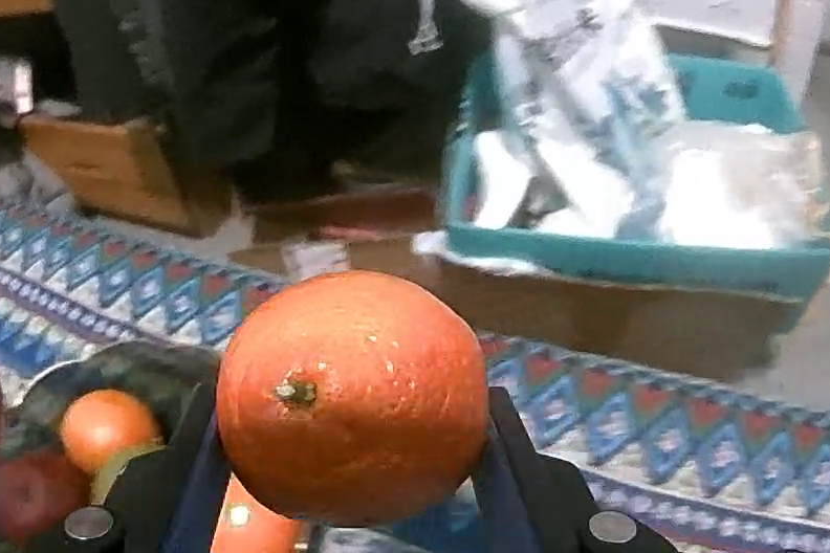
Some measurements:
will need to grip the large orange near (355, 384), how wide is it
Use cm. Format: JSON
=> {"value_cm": 4.3}
